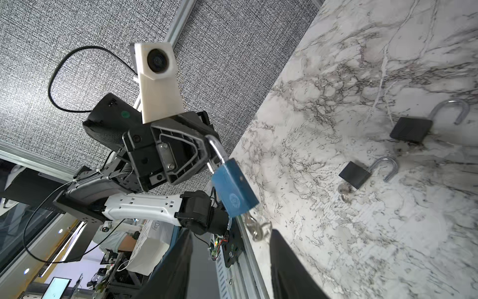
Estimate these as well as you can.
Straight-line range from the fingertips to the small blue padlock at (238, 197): 24mm.
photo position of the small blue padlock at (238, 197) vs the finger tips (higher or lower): Higher.
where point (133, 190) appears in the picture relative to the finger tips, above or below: Above.
